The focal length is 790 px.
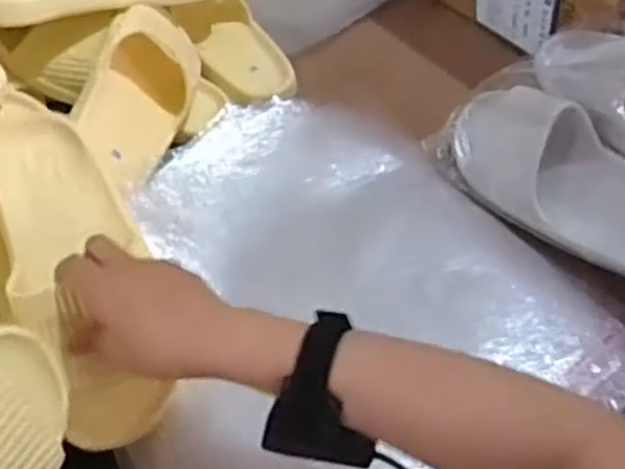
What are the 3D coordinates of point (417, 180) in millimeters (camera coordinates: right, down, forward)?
(95, -49, 710)

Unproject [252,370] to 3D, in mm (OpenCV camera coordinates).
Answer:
(-33, 77, 460)

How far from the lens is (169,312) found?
49.6 centimetres

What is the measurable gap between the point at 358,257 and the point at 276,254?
68 mm

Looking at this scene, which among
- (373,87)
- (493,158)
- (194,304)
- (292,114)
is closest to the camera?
(194,304)

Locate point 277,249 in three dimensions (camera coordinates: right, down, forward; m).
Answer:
(-0.028, 0.012, 0.668)

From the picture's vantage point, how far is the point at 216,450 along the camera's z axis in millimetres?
570

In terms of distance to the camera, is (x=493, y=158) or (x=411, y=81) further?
(x=411, y=81)

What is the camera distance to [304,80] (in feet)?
2.777

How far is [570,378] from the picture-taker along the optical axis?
0.586 m

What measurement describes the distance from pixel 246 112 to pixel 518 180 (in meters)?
0.274

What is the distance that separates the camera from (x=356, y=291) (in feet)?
2.096

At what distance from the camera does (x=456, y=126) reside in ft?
2.373

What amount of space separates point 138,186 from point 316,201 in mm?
150

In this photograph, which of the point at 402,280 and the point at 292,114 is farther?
the point at 292,114

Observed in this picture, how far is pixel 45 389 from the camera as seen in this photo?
513 mm

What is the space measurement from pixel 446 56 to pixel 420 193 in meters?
0.292

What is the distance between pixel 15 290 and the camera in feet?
1.811

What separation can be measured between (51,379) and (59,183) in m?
0.152

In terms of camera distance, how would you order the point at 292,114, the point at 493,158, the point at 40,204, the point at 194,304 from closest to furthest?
the point at 194,304
the point at 40,204
the point at 493,158
the point at 292,114

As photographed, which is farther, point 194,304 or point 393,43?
point 393,43

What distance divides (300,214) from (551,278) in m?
0.218

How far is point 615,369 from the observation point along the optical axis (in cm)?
59.1
